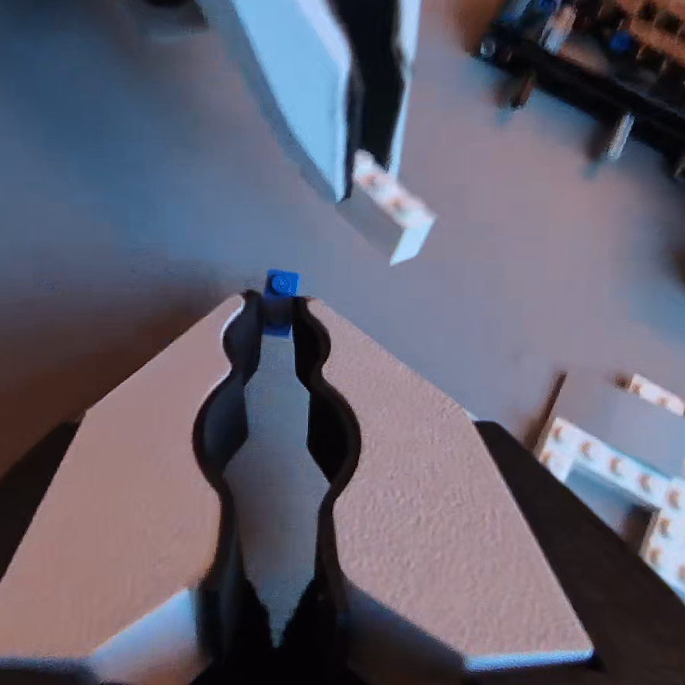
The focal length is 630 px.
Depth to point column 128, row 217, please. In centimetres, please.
Around 17.0 centimetres
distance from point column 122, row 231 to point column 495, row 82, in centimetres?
Around 12.8 centimetres
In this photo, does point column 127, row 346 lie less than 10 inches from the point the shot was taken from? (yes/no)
Yes
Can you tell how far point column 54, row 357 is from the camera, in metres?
Around 0.153 metres
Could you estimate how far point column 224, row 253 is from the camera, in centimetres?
Around 17.2 centimetres
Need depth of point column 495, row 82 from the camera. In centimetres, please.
Around 21.1 centimetres
